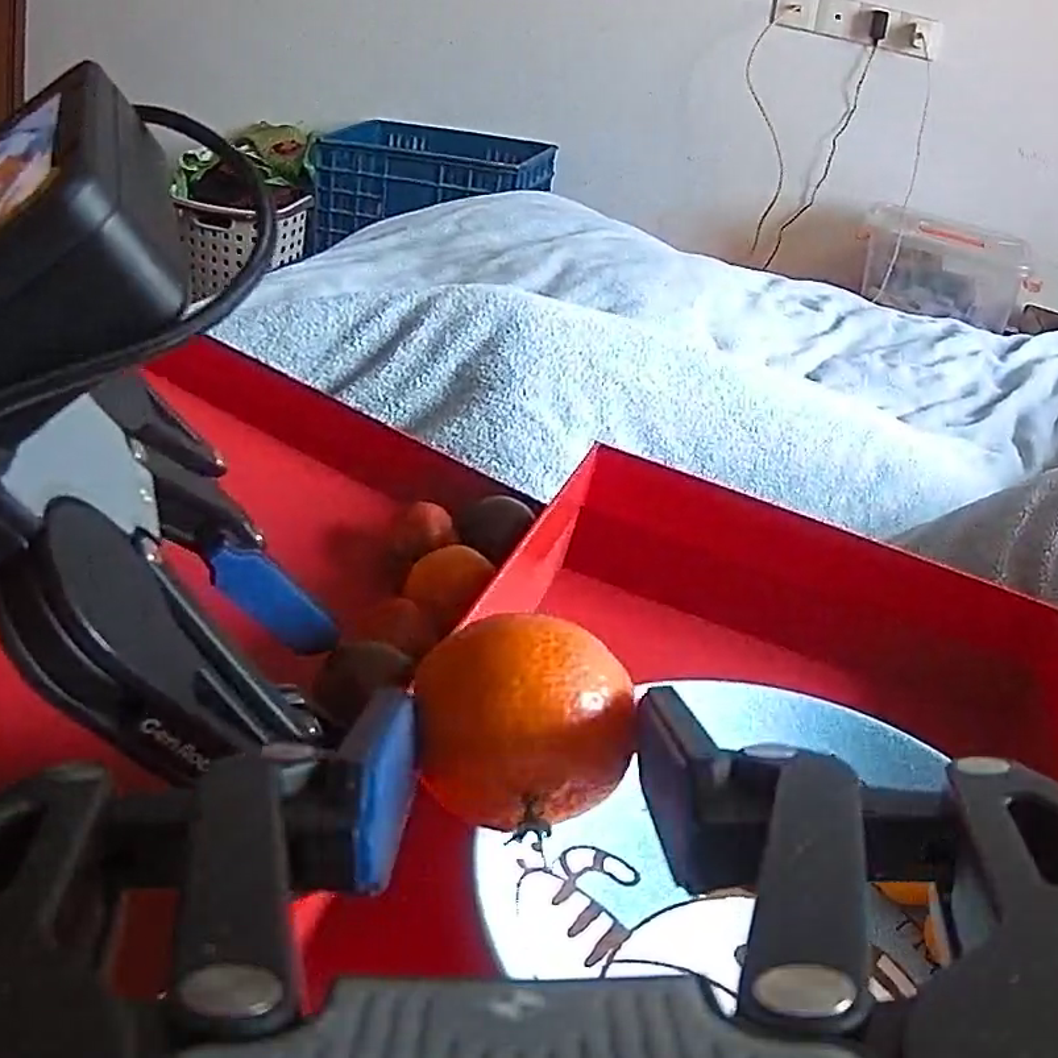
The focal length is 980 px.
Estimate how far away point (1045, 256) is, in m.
1.886
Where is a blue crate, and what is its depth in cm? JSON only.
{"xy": [376, 167], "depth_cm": 193.5}
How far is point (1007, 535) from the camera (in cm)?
44.0
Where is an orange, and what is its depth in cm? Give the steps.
Location: (522, 697)
Endpoints: (516, 613), (534, 831)
Size in the image = sqrt((534 - 516)^2 + (831 - 613)^2) = 219 px
True size ≈ 3.4 cm
Depth = focal length * true size / size in the image = 980 * 3.4 / 219 = 15.2 cm
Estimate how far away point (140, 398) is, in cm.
26.4
